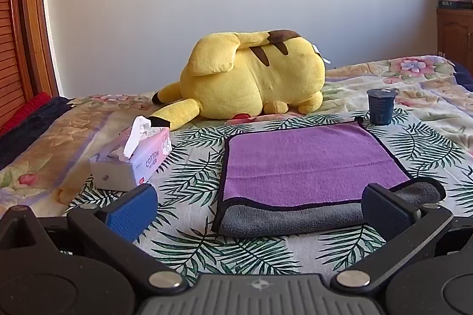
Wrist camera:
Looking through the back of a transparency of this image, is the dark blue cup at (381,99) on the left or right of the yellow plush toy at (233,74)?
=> Left
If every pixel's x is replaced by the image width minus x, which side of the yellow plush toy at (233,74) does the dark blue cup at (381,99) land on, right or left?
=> Left
